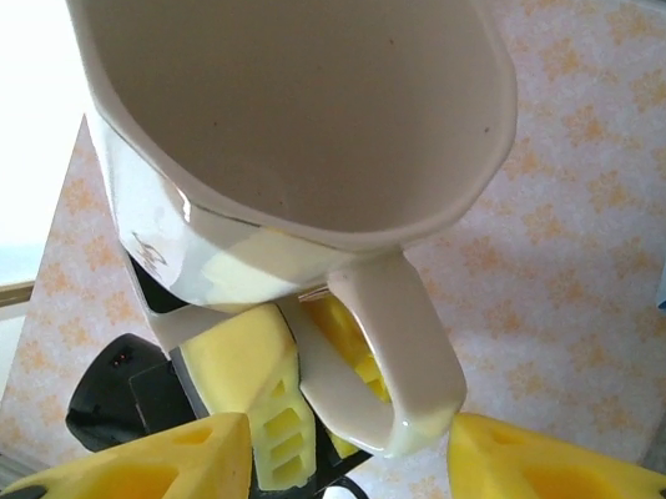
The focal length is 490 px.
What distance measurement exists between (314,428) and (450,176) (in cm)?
8.2

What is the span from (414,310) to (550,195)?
64.1 centimetres

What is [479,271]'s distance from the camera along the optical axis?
679 mm

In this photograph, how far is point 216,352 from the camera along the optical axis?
128 mm

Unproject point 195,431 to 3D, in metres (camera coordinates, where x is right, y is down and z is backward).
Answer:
(-0.023, 0.030, -0.082)

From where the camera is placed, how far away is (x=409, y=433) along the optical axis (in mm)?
86

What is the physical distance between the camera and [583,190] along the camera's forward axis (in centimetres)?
64.8

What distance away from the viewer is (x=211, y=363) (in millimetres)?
128

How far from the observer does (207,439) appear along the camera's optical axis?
0.078 metres

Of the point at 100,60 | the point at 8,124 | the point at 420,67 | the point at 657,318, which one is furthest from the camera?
the point at 8,124

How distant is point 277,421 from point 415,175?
71 millimetres

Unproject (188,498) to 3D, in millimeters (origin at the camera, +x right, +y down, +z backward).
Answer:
(-18, 32, -62)

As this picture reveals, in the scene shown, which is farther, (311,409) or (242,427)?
(311,409)

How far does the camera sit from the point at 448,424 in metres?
0.087

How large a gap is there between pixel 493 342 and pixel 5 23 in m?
1.970

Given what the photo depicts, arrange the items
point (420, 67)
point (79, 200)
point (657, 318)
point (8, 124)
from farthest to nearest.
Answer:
point (8, 124)
point (79, 200)
point (657, 318)
point (420, 67)

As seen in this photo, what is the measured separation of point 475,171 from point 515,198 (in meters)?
0.621

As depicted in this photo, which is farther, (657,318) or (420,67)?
(657,318)

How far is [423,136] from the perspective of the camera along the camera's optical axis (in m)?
0.111

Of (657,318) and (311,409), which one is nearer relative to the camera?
(311,409)

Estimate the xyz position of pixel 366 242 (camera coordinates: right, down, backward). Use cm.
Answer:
(0.5, -0.1, -7.7)

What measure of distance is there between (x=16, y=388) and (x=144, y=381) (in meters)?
0.822

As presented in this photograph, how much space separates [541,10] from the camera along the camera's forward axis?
25.26 inches
